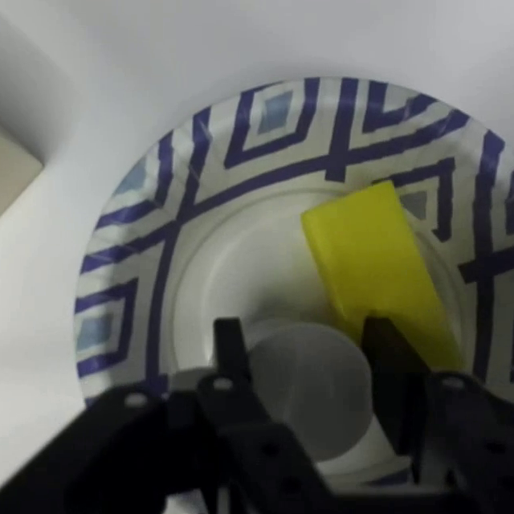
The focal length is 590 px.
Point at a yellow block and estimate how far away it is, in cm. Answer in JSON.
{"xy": [361, 242], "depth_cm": 17.4}
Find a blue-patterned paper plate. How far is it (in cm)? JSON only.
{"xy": [290, 145], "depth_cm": 18.3}
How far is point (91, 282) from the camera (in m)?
0.18
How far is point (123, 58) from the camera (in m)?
0.22
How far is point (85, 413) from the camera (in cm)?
11.5
